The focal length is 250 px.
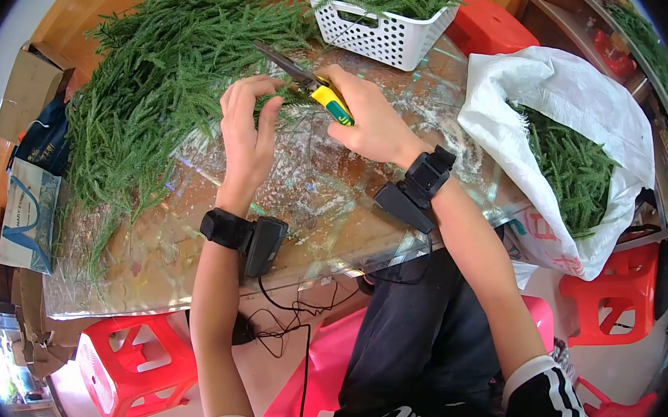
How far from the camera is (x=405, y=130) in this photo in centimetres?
22.3

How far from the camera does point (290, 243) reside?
0.293m

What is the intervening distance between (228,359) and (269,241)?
15.3 centimetres

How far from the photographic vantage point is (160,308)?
0.293 meters

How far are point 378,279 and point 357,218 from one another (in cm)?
19.5

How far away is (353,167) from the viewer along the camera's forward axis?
0.309 m

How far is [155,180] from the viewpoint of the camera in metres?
0.341

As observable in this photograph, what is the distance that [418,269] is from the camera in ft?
1.134

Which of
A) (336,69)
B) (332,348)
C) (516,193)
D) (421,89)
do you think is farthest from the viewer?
(332,348)

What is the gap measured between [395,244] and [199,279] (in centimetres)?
23.4

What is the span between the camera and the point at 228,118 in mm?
203

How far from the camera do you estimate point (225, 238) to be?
24.0 centimetres

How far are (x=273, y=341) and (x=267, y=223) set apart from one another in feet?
2.212

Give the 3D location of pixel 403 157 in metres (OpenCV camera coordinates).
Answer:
(0.066, -0.049, 0.224)

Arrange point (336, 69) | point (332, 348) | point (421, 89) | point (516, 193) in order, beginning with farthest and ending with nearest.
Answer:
point (332, 348), point (421, 89), point (516, 193), point (336, 69)

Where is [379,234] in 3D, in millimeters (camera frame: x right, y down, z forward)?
(54, 31, 290)

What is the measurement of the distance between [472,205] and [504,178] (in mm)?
108

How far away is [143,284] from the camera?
302 mm

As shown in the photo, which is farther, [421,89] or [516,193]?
[421,89]

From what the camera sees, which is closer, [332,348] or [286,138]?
[286,138]

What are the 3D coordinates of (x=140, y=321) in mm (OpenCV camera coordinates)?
(-702, 408, 613)

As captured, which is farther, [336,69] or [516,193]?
[516,193]

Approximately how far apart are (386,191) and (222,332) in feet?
0.798
